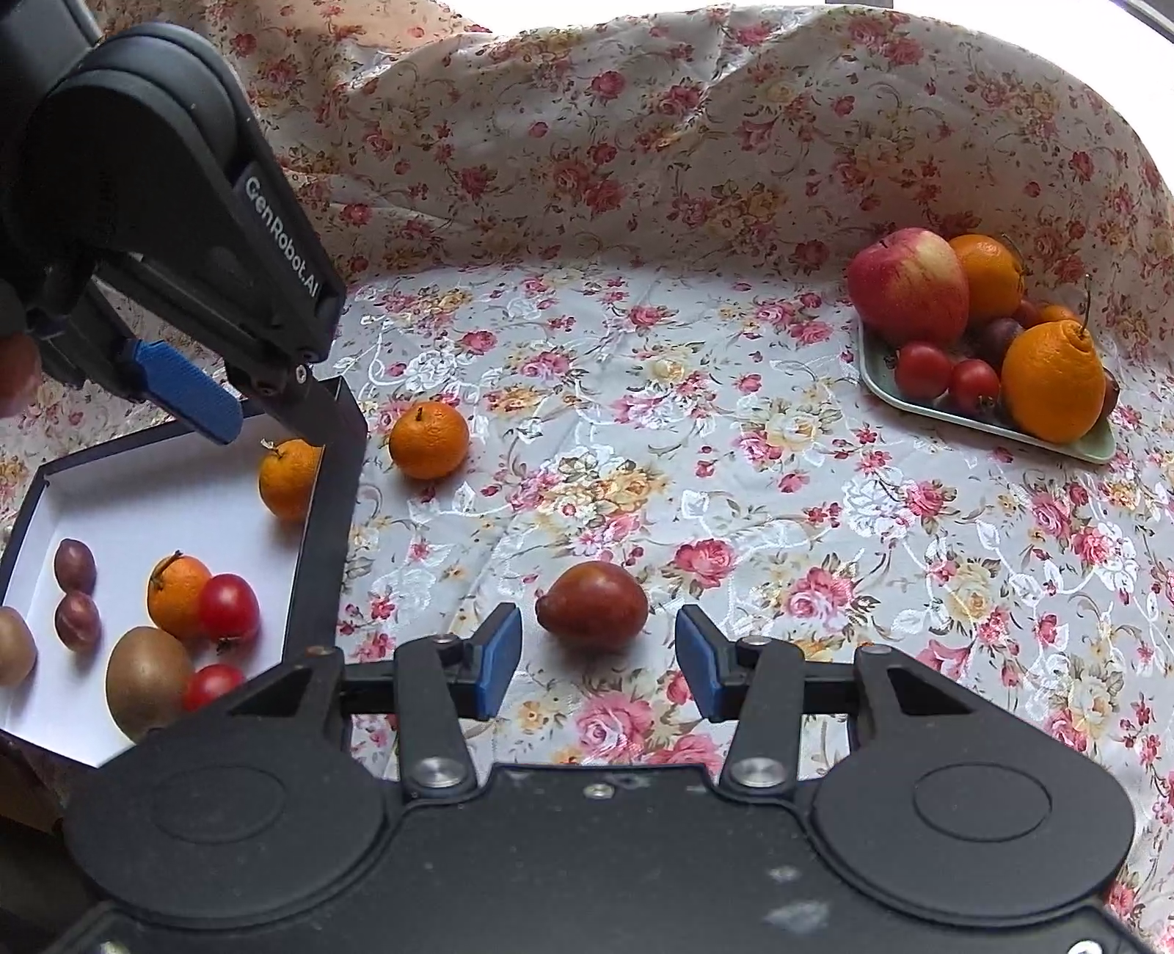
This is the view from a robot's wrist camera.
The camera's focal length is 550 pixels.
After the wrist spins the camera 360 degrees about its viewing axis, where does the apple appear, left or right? right
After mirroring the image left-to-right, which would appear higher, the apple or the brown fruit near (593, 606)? the apple
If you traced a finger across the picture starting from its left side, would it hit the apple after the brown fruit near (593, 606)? yes
